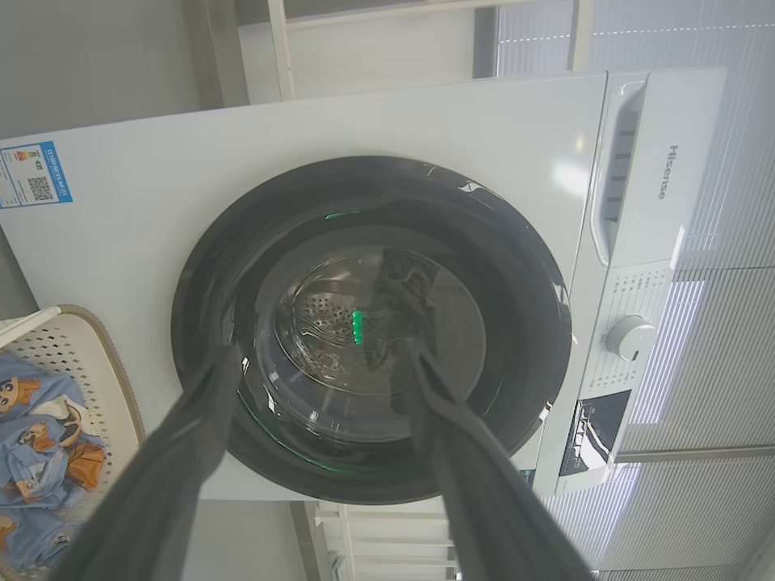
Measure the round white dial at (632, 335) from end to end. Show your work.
Real size ≈ 5.1 cm
Edge pixels: (620, 357), (643, 318)
Size in pixels = √((643 - 620)² + (357 - 318)²) = 45 px
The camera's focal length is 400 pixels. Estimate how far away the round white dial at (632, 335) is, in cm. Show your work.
Depth = focal length · real size / size in pixels = 400 · 5.1 / 45 = 45.3 cm
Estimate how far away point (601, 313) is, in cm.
45.0
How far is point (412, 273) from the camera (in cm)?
47.0
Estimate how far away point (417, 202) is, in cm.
38.0
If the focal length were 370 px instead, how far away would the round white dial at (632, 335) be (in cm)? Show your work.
Depth = focal length · real size / size in pixels = 370 · 5.1 / 45 = 41.9 cm
